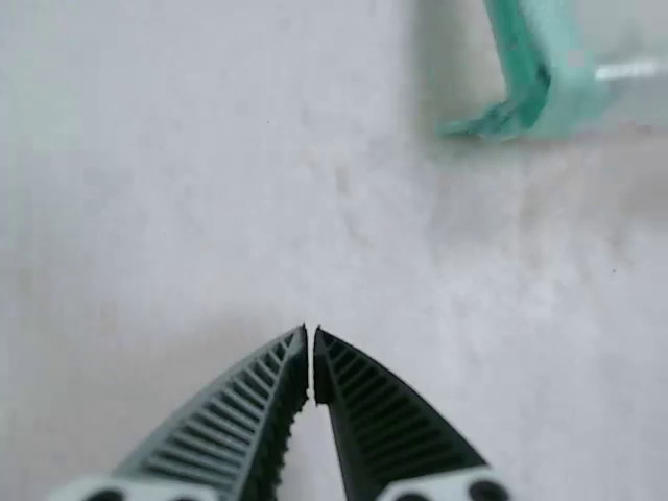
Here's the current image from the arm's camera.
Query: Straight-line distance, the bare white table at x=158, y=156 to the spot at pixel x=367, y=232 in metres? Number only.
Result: 0.111
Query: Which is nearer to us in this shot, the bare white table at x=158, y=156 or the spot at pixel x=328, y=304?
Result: spot at pixel x=328, y=304
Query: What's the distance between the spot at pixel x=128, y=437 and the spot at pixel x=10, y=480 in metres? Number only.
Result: 0.050
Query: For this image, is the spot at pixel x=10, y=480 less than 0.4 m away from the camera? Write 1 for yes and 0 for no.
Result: 1
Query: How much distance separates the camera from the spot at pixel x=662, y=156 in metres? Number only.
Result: 0.196
